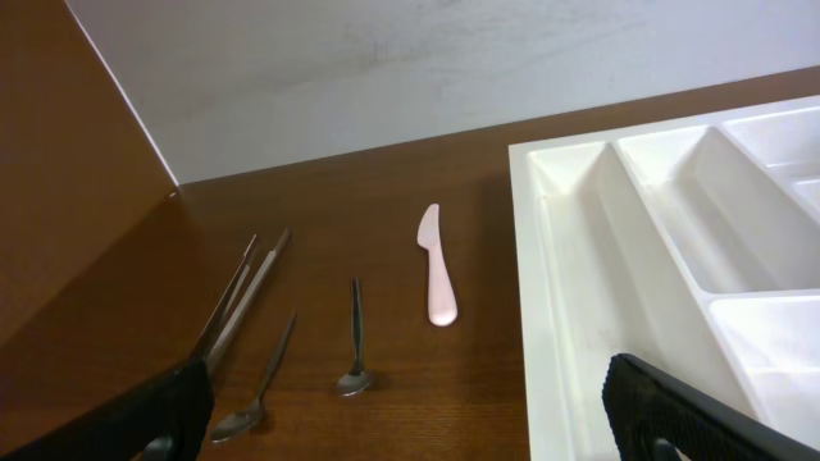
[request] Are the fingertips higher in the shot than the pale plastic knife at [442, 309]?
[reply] no
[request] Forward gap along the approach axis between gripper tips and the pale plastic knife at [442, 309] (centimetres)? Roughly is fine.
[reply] 19
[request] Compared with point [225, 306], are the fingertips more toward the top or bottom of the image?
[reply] bottom
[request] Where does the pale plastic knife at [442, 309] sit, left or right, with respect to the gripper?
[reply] right
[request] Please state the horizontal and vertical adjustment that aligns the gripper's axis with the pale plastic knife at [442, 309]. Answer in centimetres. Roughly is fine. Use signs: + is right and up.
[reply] (2, -12)
